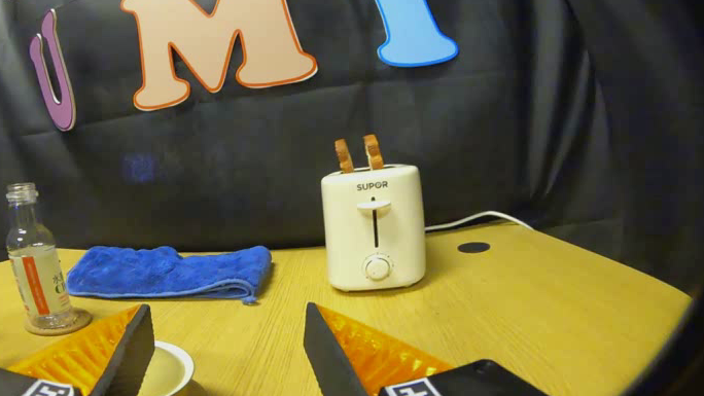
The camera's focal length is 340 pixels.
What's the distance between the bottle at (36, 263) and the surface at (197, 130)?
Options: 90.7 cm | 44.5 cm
44.5 cm
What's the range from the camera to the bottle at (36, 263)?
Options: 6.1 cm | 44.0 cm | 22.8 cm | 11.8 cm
22.8 cm
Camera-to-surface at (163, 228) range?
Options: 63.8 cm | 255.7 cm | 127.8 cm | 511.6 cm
63.8 cm
